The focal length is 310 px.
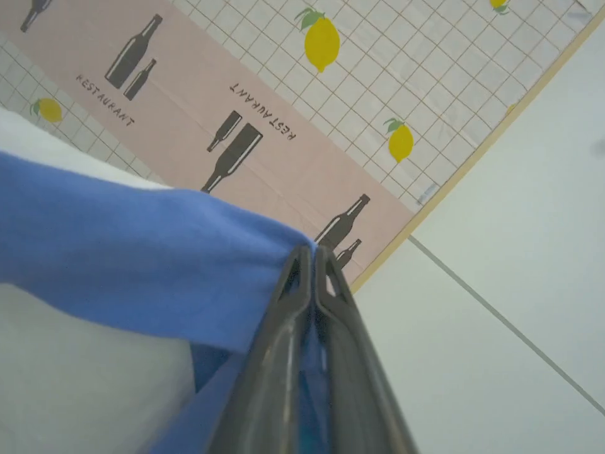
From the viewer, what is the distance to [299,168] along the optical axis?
64.3 centimetres

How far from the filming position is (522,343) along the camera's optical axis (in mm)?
806

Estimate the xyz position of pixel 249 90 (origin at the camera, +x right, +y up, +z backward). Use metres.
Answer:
(-0.111, 0.283, -0.638)

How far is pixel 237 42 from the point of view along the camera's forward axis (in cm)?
63.1

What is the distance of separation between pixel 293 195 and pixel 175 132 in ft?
0.95

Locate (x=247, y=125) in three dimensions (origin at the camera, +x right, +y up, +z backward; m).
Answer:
(-0.115, 0.213, -0.645)

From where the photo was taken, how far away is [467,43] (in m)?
0.59

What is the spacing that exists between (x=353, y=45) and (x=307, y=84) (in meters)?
0.12

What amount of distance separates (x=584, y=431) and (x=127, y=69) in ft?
4.83

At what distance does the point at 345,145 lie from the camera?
2.066 ft

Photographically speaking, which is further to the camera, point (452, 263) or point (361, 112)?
point (452, 263)

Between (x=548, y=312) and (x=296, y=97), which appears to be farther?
(x=548, y=312)

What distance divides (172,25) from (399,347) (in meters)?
0.94

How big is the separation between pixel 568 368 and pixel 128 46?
4.377 feet

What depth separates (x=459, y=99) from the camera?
0.60 metres

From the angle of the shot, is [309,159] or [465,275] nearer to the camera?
[309,159]

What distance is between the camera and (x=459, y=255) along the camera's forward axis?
2.640 feet

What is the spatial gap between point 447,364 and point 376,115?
673 mm

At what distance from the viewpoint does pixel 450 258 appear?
807mm

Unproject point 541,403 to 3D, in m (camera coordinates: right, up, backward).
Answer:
(0.645, -0.477, -0.814)

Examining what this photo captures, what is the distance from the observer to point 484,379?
2.697 ft
